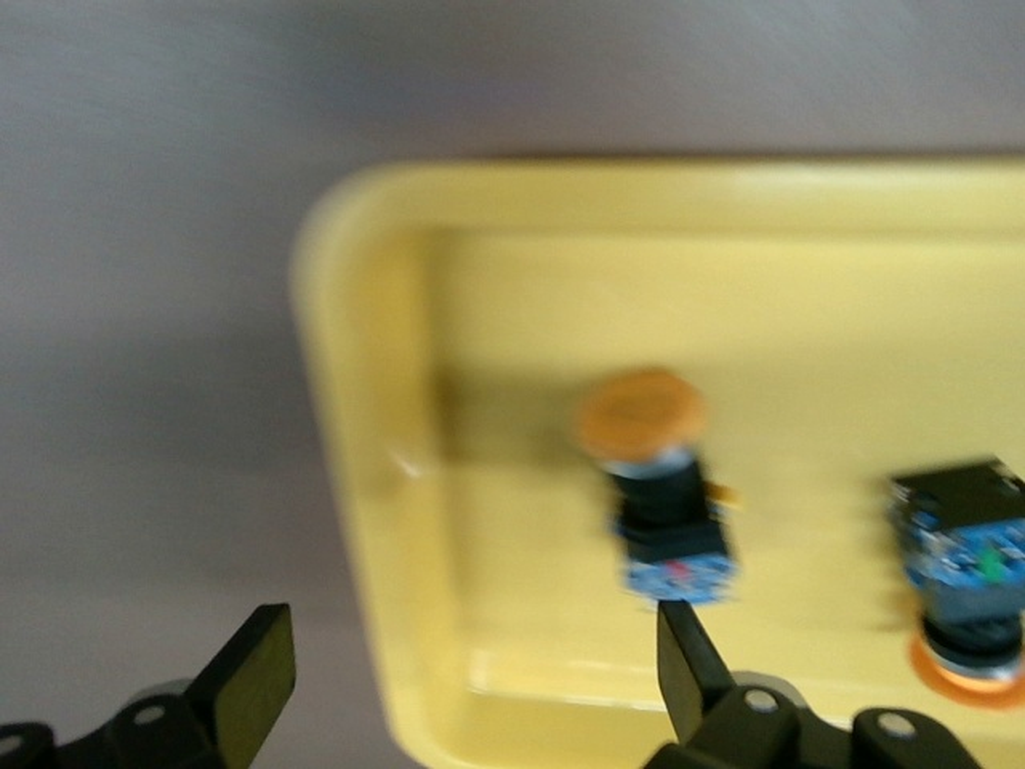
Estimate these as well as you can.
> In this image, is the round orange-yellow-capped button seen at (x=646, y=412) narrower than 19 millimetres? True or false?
false
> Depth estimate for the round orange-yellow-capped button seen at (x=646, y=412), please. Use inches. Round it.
7 inches
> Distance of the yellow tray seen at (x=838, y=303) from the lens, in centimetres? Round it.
18 centimetres
